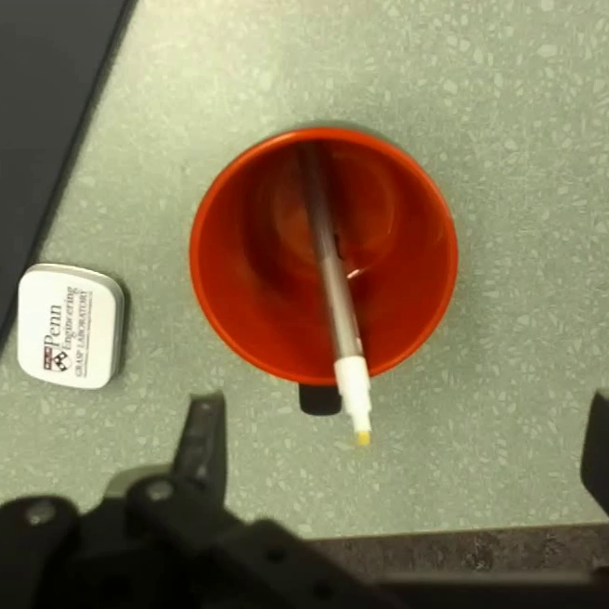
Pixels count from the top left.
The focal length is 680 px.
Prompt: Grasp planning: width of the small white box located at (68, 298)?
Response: ~2.0 in

